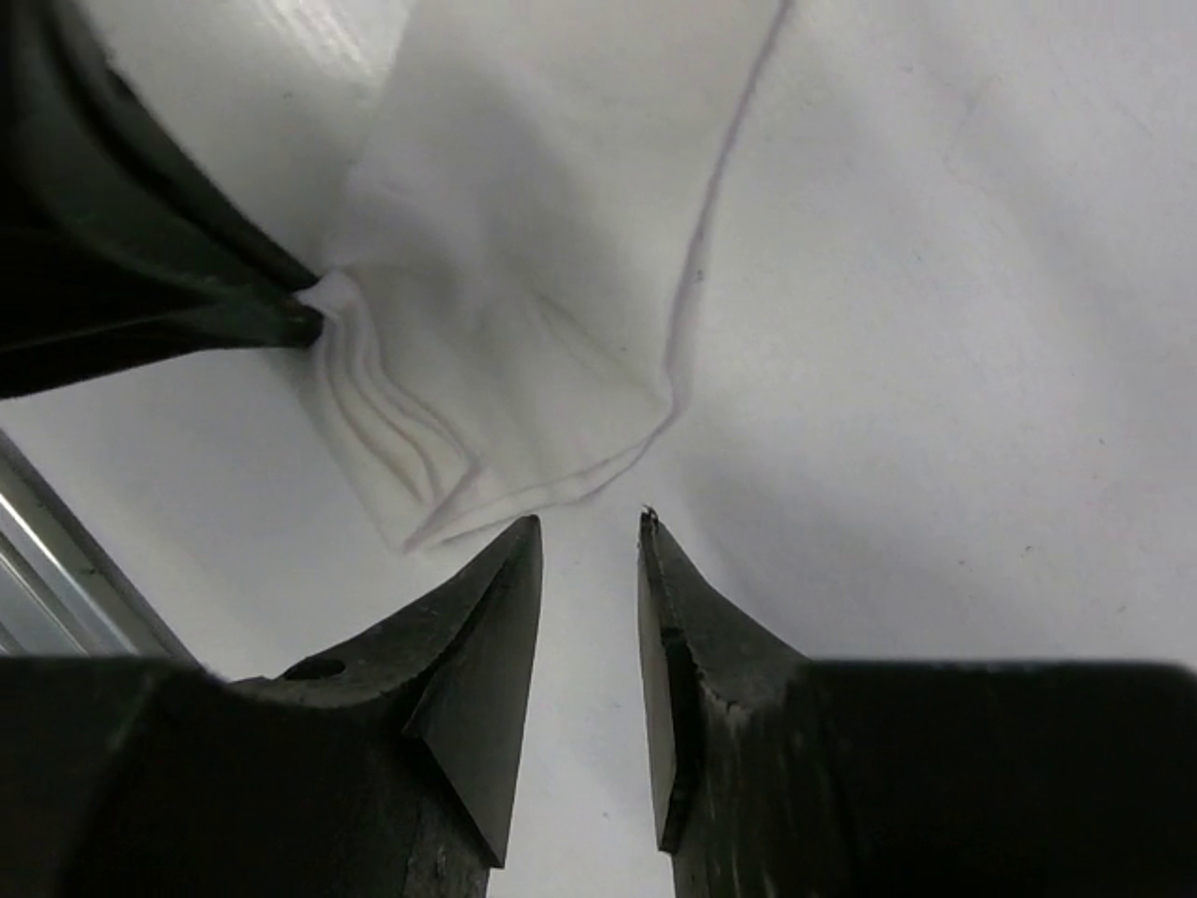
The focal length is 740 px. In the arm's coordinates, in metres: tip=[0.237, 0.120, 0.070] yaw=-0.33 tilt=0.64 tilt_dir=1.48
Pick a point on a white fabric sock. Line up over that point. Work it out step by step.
White fabric sock: pixel (513, 247)
Where the gripper would land: (638, 453)
Error right in the picture ≈ -0.034 m
Error up in the picture ≈ 0.057 m
Picture right, in the arm's axes = (cos(yaw), sin(yaw)) = (cos(-0.33), sin(-0.33)) = (0.946, -0.324)
Picture up, in the arm's axes = (-sin(yaw), cos(yaw)) = (0.324, 0.946)
Move = error right × picture right + error up × picture up = -0.034 × (0.946, -0.324) + 0.057 × (0.324, 0.946) = (-0.014, 0.065) m
New position = tip + move = (0.237, 0.120) + (-0.014, 0.065) = (0.223, 0.185) m
Length of the move = √((-0.014)² + 0.065²) = 0.066 m
Lined up before moving (within 0.02 m)? 0.066 ≥ 0.02, so no
